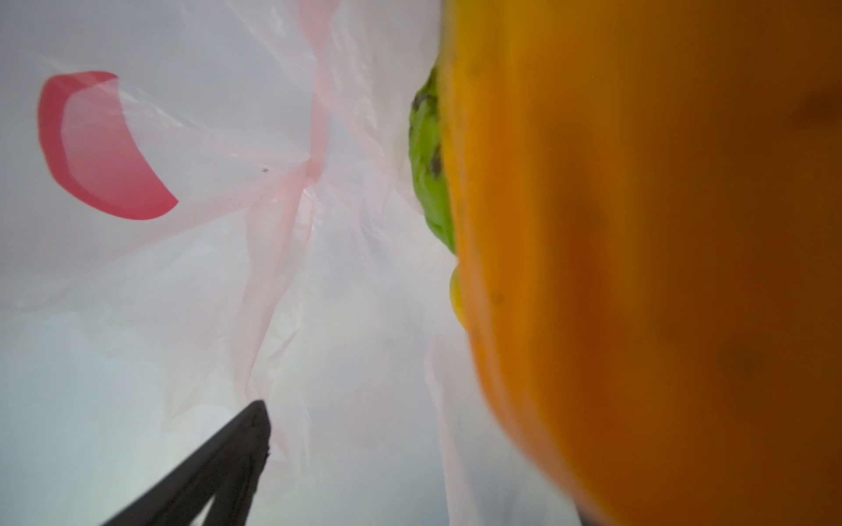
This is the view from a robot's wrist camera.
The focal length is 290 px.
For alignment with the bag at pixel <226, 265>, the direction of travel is left.
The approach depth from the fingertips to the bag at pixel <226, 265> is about 12.2 centimeters.
